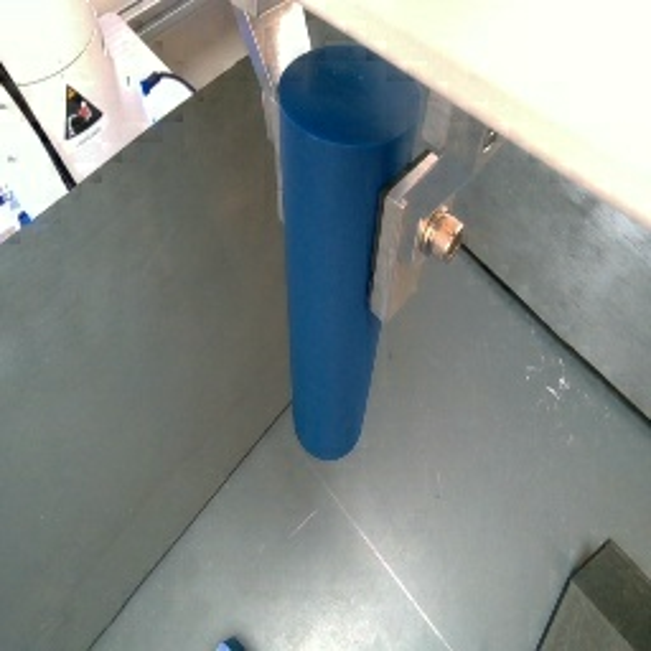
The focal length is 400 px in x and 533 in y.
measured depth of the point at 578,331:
0.40 metres
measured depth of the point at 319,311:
0.15 metres
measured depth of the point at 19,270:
0.25 metres
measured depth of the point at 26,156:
0.35 metres
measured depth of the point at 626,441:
0.38 metres
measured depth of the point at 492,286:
0.44 metres
